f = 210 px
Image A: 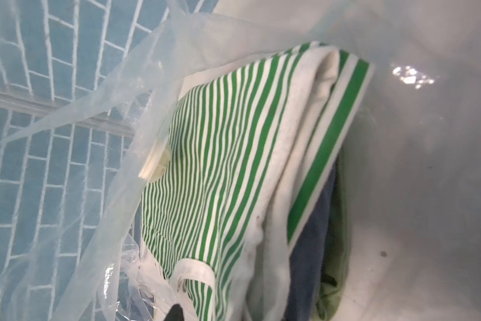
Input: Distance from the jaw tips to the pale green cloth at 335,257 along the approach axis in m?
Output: 0.038 m
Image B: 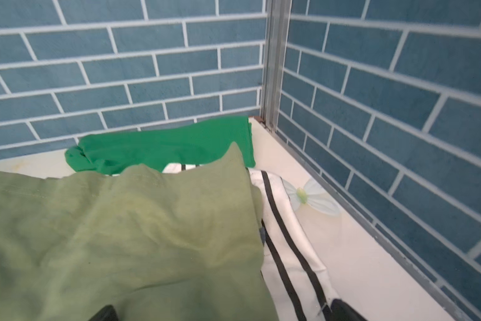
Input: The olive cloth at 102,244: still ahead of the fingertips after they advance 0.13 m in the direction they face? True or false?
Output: False
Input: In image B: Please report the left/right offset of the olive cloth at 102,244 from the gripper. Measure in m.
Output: 0.086 m left
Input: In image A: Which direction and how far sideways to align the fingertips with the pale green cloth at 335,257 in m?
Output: 0.070 m right
